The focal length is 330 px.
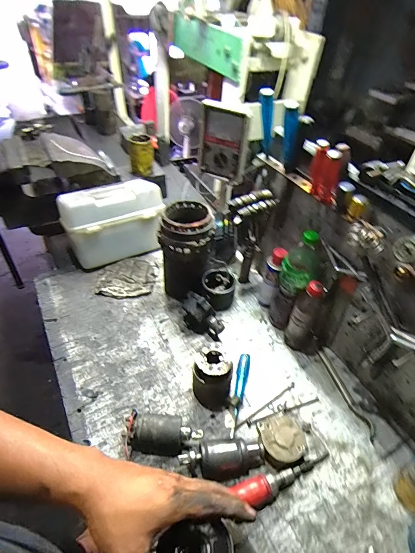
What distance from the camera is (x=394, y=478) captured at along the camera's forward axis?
0.588 meters

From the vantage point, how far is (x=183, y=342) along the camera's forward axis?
2.550ft

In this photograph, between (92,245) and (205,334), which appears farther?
(92,245)

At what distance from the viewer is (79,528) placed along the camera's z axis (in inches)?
46.74

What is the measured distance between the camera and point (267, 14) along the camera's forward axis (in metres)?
1.247

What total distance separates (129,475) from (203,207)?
0.592 metres

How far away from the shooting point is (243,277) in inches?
36.66

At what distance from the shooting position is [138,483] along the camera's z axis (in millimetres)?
348

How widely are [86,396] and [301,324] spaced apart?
48.1cm

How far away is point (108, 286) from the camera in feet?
2.866

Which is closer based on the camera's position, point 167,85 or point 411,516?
point 411,516

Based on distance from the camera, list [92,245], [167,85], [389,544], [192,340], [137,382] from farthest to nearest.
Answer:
[167,85]
[92,245]
[192,340]
[137,382]
[389,544]

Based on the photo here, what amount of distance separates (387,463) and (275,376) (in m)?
0.251

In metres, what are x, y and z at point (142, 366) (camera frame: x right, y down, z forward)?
(-0.144, 0.199, 0.723)

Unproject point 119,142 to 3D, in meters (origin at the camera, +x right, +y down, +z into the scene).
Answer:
(-0.411, -0.625, 1.524)

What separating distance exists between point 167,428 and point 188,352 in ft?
0.670

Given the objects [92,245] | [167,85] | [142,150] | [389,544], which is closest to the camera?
[389,544]

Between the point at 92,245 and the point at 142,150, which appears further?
the point at 142,150

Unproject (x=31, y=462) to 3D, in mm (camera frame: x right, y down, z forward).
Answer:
(-184, 195, 343)

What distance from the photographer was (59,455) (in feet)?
1.166

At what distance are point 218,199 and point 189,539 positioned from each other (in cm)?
72.7

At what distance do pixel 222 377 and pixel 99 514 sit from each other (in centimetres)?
32.5

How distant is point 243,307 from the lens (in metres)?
0.871
